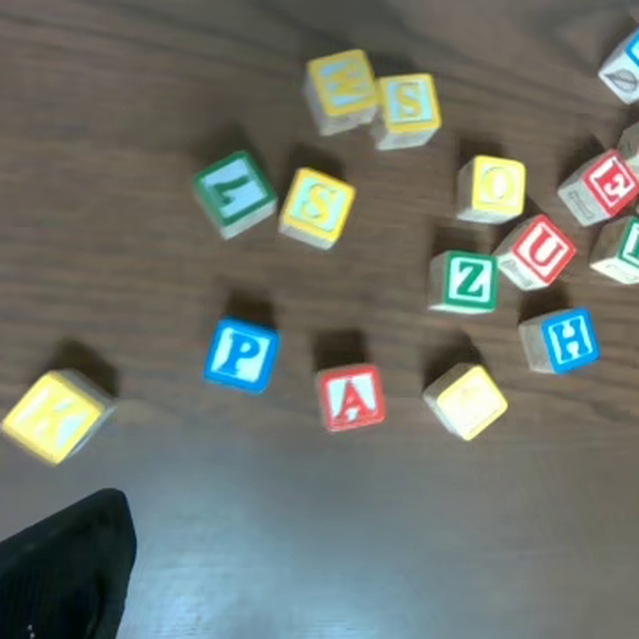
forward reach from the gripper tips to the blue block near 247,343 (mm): 176
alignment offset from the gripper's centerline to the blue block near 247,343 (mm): 77 to the left, 62 down
